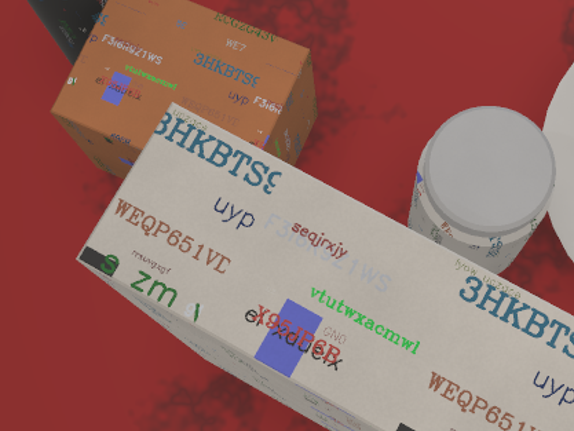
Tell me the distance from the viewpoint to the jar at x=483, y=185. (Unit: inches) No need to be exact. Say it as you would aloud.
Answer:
eighteen inches
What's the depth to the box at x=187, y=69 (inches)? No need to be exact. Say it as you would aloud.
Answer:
twenty inches
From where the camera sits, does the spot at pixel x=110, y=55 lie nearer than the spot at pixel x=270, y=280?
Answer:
nope
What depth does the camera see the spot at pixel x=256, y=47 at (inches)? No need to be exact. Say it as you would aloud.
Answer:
twenty inches
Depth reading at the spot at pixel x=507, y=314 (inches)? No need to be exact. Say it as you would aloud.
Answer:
twelve inches
